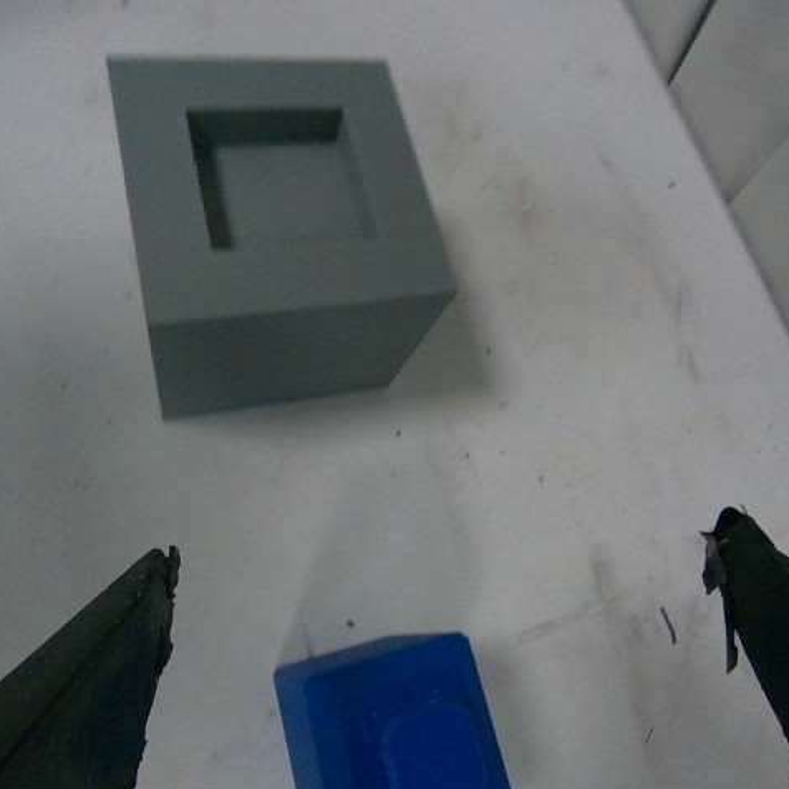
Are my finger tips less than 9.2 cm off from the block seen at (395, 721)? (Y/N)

Y.

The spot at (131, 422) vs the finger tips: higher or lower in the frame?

Higher.

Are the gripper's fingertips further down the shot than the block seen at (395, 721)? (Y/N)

N.

